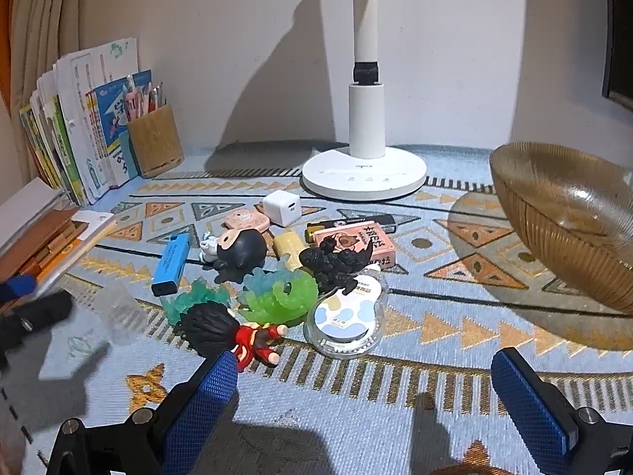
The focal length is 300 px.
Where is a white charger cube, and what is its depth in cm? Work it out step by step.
Pixel: (281, 208)
Endpoints: (268, 217), (299, 196)
Apparent size = sqrt((299 - 268)^2 + (217 - 196)^2) = 37 px
Real size ≈ 3.7 cm
Depth = focal length * real size / apparent size = 300 * 3.7 / 37 = 30.0 cm
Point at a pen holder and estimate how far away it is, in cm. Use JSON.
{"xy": [155, 140], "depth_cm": 42.0}
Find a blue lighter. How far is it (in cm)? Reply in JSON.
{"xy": [171, 263], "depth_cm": 23.1}
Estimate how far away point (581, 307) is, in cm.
19.7
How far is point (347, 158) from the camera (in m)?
0.391
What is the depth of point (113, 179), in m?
0.425
